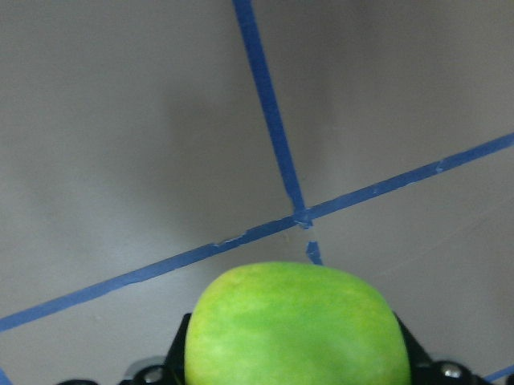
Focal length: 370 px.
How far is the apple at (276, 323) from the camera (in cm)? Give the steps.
Real size ≈ 7.5 cm
Edges: (189, 323), (397, 323)
Apparent size = 397 − 189 = 208 px
Depth = focal length × real size ÷ apparent size = 370 × 7.5 ÷ 208 = 13.3 cm
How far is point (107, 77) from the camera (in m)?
0.211
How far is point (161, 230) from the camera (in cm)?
25.0
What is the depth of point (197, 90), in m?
0.222
